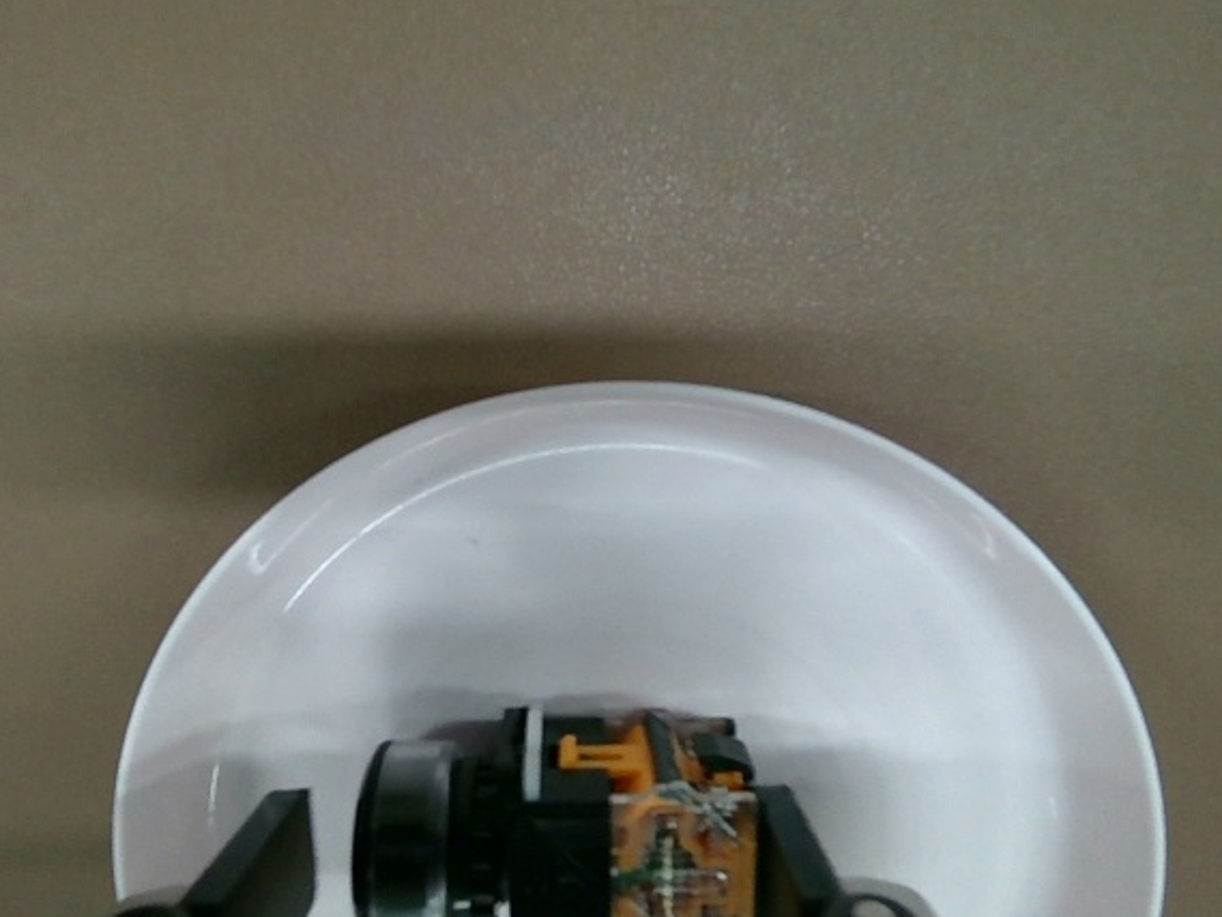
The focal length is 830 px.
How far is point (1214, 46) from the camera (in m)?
0.13
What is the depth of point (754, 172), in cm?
13.8
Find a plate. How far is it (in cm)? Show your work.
Location: (591, 546)
Opposite edges: (137, 703), (1131, 697)
Apparent span = sqrt((1131 - 137)^2 + (703 - 697)^2) = 994 px
Actual span ≈ 16.8 cm
Distance from the camera = focal length * actual span / apparent span = 830 * 16.8 / 994 = 14.0 cm
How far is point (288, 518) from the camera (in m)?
0.14
